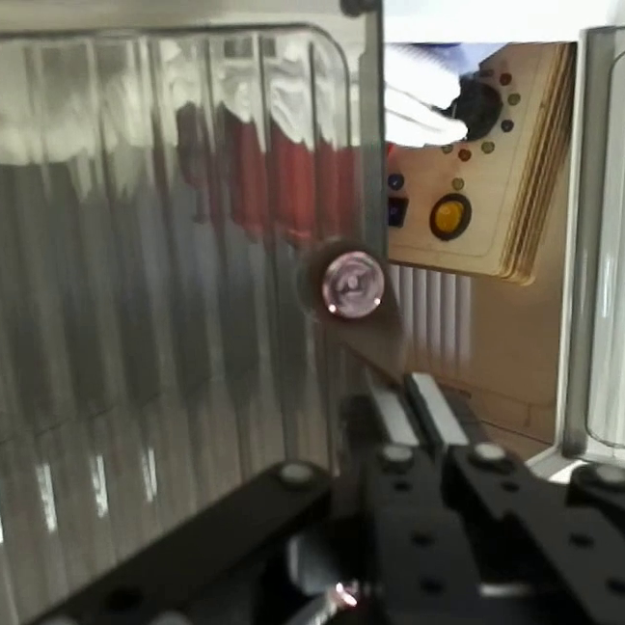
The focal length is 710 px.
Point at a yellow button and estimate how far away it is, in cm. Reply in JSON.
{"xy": [448, 219], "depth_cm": 34.2}
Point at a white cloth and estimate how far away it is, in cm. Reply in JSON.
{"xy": [416, 97], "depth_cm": 28.9}
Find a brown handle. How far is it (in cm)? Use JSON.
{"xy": [374, 330], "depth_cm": 16.8}
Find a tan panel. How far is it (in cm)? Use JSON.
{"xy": [497, 192], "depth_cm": 32.5}
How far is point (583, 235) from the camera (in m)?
0.335
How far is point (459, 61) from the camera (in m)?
0.298
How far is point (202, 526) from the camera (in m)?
0.107
